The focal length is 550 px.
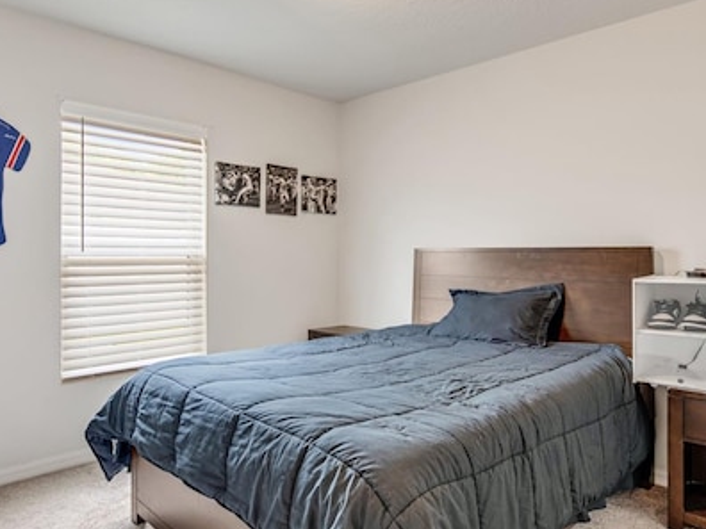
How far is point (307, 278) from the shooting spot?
4.40 meters

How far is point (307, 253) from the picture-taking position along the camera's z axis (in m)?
4.40

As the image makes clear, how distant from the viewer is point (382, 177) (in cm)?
434

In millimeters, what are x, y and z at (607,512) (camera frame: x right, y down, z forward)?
(1169, 1143, 2594)

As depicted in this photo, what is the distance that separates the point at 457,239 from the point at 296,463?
103 inches

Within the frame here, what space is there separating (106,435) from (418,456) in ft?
5.06

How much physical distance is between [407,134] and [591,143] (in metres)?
1.38

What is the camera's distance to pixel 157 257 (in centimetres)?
347

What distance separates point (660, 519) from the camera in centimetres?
252

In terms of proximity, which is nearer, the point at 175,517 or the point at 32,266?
the point at 175,517

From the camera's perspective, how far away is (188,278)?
3637mm

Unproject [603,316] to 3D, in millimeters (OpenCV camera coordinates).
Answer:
(1377, 283, 3073)

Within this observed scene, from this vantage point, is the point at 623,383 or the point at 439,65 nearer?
the point at 623,383

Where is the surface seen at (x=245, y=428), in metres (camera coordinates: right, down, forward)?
(-0.34, 0.51, 1.71)

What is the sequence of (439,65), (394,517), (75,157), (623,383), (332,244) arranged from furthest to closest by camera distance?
1. (332,244)
2. (439,65)
3. (75,157)
4. (623,383)
5. (394,517)

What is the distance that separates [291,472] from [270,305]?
2661mm

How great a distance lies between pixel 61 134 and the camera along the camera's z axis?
3020 millimetres

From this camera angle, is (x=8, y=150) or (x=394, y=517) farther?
(x=8, y=150)

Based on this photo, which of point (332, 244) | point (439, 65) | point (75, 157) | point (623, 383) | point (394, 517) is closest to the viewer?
point (394, 517)

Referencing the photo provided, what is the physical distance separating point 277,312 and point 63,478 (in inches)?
69.9

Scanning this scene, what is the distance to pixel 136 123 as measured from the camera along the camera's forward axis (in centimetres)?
333

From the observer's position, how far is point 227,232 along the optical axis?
12.6ft

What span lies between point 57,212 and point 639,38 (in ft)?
11.0
